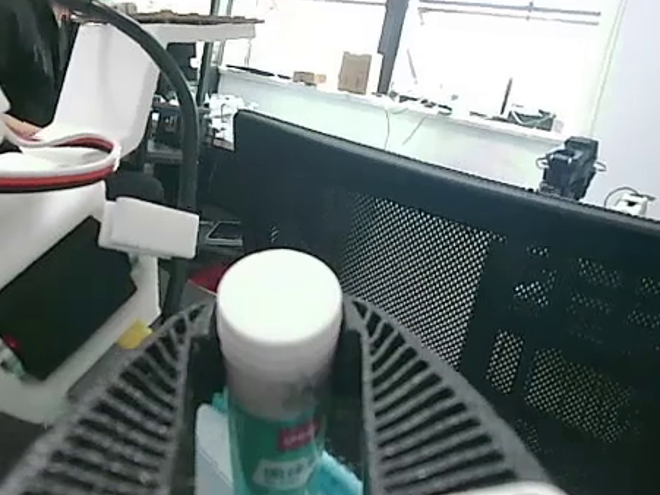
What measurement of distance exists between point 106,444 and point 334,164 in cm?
43.1

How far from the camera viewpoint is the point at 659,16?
5.647ft

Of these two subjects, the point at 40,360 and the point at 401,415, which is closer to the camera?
the point at 401,415

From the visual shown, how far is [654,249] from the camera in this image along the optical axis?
0.414m

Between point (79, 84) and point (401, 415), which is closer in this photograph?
point (401, 415)

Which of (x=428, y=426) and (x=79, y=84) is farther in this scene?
(x=79, y=84)

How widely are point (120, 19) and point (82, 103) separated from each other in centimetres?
3.0

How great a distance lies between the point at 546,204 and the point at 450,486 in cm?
38.4

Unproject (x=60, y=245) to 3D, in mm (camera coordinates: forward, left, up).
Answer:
(140, 57, 1)

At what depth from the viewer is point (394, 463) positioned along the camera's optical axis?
86mm

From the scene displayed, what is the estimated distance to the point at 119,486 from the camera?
0.273ft

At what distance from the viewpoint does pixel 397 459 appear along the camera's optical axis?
0.286ft

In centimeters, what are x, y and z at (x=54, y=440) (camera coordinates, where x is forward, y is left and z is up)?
(8.8, 3.6, -2.5)

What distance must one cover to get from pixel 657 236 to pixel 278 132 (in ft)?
0.924

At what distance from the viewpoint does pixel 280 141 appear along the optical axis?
0.529 meters

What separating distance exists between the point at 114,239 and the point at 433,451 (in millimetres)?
89

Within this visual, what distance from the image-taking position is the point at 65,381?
15.1 cm

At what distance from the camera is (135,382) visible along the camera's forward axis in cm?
10.0

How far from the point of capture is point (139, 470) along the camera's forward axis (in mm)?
86

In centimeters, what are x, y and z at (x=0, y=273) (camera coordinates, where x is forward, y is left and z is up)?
(13.2, 6.5, -0.5)
